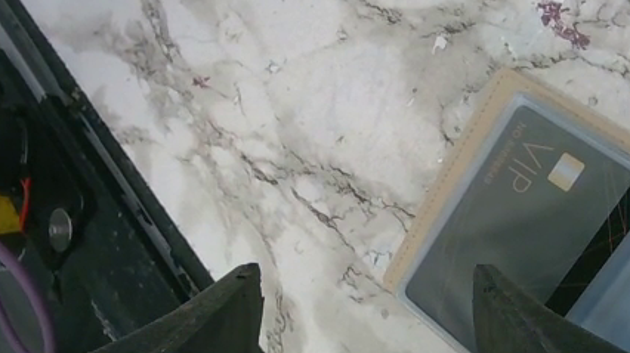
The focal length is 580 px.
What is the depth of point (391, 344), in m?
0.253
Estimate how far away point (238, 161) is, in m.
0.308
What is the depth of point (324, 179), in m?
0.274
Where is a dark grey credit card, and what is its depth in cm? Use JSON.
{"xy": [549, 206], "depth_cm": 19.9}
